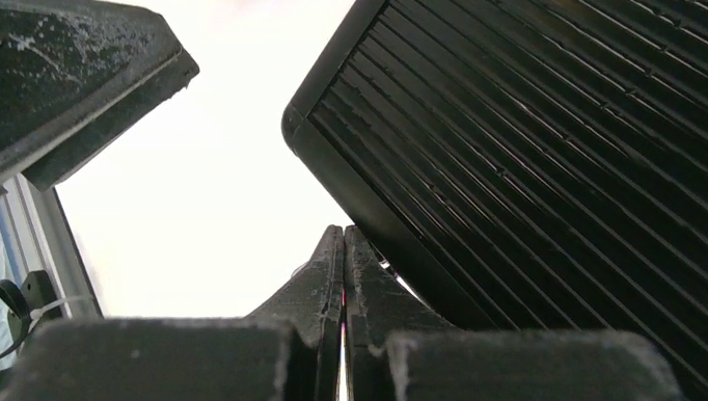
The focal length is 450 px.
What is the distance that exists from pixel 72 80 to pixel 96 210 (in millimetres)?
264

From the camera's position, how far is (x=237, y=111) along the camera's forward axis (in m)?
0.245

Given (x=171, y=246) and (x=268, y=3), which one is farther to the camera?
(x=171, y=246)

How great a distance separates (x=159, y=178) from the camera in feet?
0.935

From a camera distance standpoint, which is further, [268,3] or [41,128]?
[268,3]

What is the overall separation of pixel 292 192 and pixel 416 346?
193 mm

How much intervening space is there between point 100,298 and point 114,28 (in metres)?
0.280

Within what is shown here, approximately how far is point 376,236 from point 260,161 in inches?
4.69

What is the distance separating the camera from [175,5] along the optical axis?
0.277 metres

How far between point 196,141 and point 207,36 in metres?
0.062

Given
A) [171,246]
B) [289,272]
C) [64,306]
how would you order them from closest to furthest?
[289,272]
[171,246]
[64,306]

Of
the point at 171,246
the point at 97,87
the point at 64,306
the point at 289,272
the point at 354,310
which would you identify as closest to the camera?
the point at 354,310

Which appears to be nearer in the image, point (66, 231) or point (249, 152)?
point (249, 152)

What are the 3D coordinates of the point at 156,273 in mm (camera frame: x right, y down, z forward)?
(-127, 47, 286)

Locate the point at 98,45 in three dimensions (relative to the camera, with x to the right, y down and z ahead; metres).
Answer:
(-0.060, -0.036, 0.102)

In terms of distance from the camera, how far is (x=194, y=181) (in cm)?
26.5

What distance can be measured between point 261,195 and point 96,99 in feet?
0.436

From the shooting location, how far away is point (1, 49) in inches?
3.72

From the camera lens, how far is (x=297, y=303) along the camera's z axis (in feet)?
0.273

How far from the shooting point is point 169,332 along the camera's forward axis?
33mm

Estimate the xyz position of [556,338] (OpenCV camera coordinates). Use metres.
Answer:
(0.015, 0.010, 0.034)

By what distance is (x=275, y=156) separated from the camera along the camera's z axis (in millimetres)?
229

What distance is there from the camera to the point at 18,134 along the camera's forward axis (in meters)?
0.097
